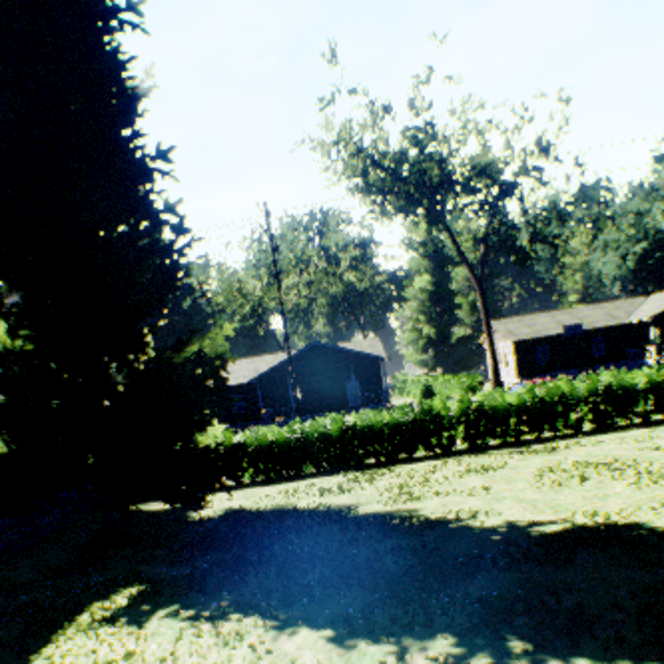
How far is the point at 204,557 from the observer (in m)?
14.2

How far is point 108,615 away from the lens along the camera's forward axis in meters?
11.0

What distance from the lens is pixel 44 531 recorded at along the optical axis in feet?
66.4

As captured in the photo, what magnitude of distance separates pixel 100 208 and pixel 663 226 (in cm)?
7026

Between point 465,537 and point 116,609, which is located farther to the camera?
point 465,537

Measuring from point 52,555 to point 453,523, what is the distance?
11233mm

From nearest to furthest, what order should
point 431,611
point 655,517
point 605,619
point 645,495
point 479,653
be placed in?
point 479,653 → point 605,619 → point 431,611 → point 655,517 → point 645,495

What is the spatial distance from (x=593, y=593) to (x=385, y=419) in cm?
1689

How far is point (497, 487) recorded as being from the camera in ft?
56.6

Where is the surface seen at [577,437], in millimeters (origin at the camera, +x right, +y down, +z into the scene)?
(9363, 4217, 24214)

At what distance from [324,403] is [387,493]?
120 feet

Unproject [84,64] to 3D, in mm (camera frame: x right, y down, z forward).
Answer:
(-5902, -6098, 16571)

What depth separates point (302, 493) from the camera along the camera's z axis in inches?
826

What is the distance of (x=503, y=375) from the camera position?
207 ft

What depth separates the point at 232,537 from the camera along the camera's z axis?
1545cm

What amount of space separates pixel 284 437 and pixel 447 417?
6563 mm

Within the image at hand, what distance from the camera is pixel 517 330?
198 feet

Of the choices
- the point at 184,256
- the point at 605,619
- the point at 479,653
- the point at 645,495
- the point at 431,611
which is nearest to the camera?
the point at 479,653

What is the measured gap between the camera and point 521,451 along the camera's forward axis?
74.5ft

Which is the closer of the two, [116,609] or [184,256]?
[116,609]

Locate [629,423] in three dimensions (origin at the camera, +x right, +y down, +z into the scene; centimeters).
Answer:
(1204, 393, 2586)

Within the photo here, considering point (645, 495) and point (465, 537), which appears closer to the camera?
point (465, 537)

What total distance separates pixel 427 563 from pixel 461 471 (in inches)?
371
